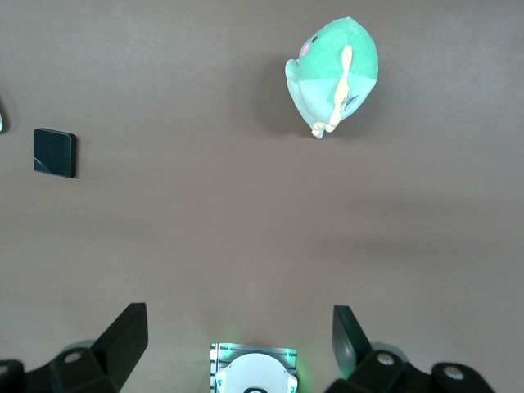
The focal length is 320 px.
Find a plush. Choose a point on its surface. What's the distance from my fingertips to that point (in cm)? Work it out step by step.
Where the fingertips would meet: at (243, 313), depth ≈ 16.4 cm
Plush: at (332, 77), depth ≈ 38.1 cm
Forward = object depth - fingertip depth = 38.1 - 16.4 = 21.7 cm
Right of the fingertips ≈ 9.3 cm
Down from the fingertips ≈ -20.5 cm
Distance = sqrt(forward^2 + right^2 + down^2) = sqrt(21.7^2 + 9.3^2 + (-20.5)^2) = 31.3 cm
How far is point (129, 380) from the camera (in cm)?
74.8
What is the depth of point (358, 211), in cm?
61.3
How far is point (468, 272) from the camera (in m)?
0.636
